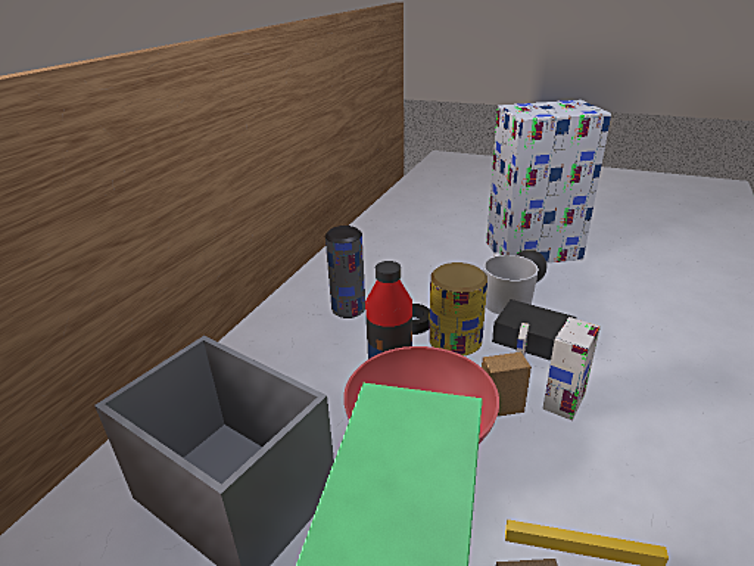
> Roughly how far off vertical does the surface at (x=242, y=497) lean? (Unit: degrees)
0°.
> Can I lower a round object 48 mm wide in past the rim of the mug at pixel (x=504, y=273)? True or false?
True.
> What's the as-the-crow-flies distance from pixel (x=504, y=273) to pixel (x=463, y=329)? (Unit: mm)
193 mm.
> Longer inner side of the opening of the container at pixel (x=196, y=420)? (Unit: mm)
156 mm.
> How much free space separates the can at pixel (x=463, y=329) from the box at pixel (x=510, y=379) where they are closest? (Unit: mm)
84 mm.
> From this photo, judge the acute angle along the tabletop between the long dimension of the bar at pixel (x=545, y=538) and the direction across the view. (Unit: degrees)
13°.
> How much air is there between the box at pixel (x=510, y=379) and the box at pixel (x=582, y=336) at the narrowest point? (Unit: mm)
23 mm.
